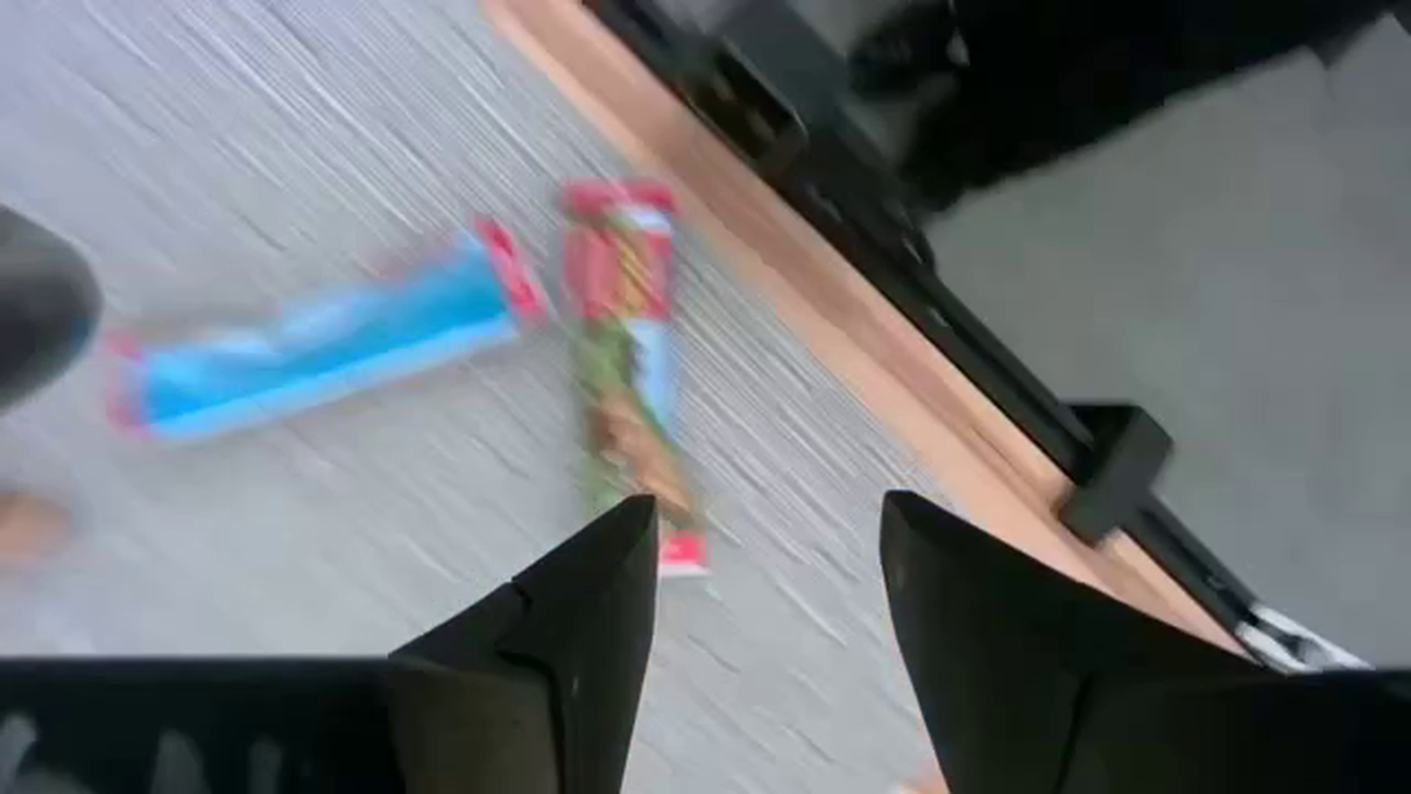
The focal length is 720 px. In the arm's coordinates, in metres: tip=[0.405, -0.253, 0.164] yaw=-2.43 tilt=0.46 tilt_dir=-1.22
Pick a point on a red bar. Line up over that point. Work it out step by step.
Red bar: at (629, 378)
Going straight down, the gripper lands at: (662, 485)
Gap right in the picture ≈ -0.014 m
Gap up in the picture ≈ 0.040 m
Picture right, in the arm's axes = (cos(yaw), sin(yaw)) = (cos(-2.43), sin(-2.43)) = (-0.757, -0.653)
Picture up, in the arm's axes = (-sin(yaw), cos(yaw)) = (0.653, -0.757)
Move = gap right × picture right + gap up × picture up = -0.014 × (-0.757, -0.653) + 0.040 × (0.653, -0.757) = (0.037, -0.021) m
Goal = tip + move = (0.405, -0.253) + (0.037, -0.021) = (0.442, -0.274) m
Length of the move = √(0.037² + (-0.021)²) = 0.043 m
Lined up already (within 0.02 m)? 0.043 ≥ 0.02, so no
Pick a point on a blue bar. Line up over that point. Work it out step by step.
Blue bar: at (309, 351)
Going straight down, the gripper lands at: (662, 485)
Gap right in the picture ≈ -0.127 m
Gap up in the picture ≈ 0.049 m
Picture right, in the arm's axes = (cos(yaw), sin(yaw)) = (cos(-2.43), sin(-2.43)) = (-0.757, -0.653)
Picture up, in the arm's axes = (-sin(yaw), cos(yaw)) = (0.653, -0.757)
Move = gap right × picture right + gap up × picture up = -0.127 × (-0.757, -0.653) + 0.049 × (0.653, -0.757) = (0.128, 0.046) m
Goal = tip + move = (0.405, -0.253) + (0.128, 0.046) = (0.533, -0.207) m
Length of the move = √(0.128² + 0.046²) = 0.136 m
Lined up already (within 0.02 m)? 0.136 ≥ 0.02, so no
